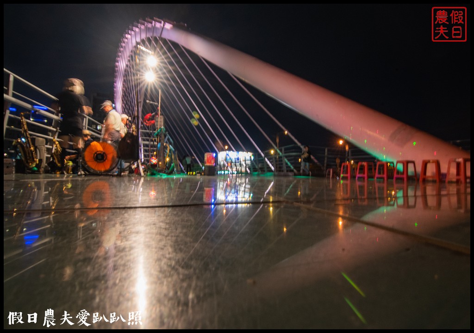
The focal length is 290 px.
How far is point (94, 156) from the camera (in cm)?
443.8
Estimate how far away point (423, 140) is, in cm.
495.4
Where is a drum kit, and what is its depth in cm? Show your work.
Pixel: (100, 158)
Edges: (81, 161), (118, 155)
Size in the image = √((118 - 81)² + (161 - 155)²) = 37 px
Real size ≈ 58.6 cm
Distance from the camera = focal length × real size / size in the image = 290 × 58.6 / 37 = 459.3 cm
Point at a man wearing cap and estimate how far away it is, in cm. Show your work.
Pixel: (111, 123)
Edges: (109, 100), (115, 145)
Size in the image = √((115 - 109)² + (145 - 100)²) = 45 px
Real size ≈ 78.9 cm
Distance from the camera = focal length × real size / size in the image = 290 × 78.9 / 45 = 508.5 cm
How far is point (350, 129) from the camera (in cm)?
586.7
